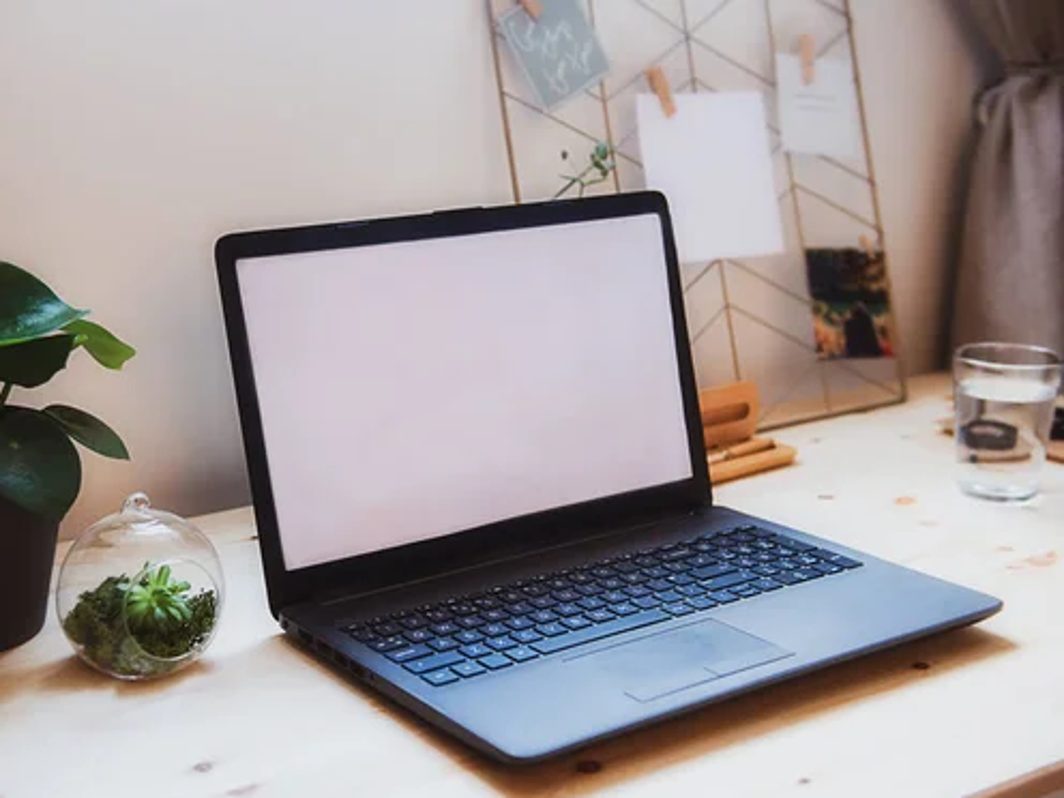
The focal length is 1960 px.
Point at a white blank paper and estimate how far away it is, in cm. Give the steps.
Pixel: (713, 172)
Edge pixels: (681, 95), (747, 254)
Size in pixels = √((747 - 681)² + (254 - 95)²) = 172 px
Actual size ≈ 14.0 cm
Distance = focal length · actual size / size in pixels = 1960 · 14.0 / 172 = 159.5 cm
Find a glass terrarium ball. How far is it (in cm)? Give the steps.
Pixel: (140, 593)
Edge pixels: (121, 678), (159, 511)
Size in pixels = √((159 - 121)² + (678 - 511)²) = 171 px
Actual size ≈ 10.3 cm
Distance = focal length · actual size / size in pixels = 1960 · 10.3 / 171 = 118.1 cm
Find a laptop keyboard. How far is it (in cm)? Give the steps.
Pixel: (588, 603)
Edge pixels: (348, 633), (854, 560)
Size in pixels = √((854 - 348)² + (633 - 560)²) = 511 px
Actual size ≈ 31.4 cm
Distance = focal length · actual size / size in pixels = 1960 · 31.4 / 511 = 120.4 cm
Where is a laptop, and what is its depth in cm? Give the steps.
Pixel: (520, 477)
Edge pixels: (217, 264), (809, 670)
Size in pixels = √((809 - 217)² + (670 - 264)²) = 718 px
Actual size ≈ 46.1 cm
Distance = focal length · actual size / size in pixels = 1960 · 46.1 / 718 = 125.8 cm
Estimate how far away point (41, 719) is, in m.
1.12
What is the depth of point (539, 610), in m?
1.19
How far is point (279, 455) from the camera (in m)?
1.23
